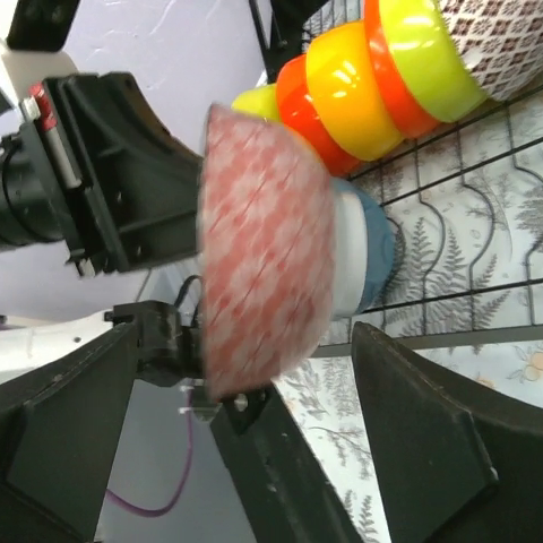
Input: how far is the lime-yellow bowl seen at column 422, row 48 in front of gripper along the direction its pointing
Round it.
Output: 20 cm or so.
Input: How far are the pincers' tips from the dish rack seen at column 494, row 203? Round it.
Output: It's 26 cm.
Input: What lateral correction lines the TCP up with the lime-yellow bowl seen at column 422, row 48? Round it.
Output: Roughly 11 cm to the right for the lime-yellow bowl seen at column 422, row 48.
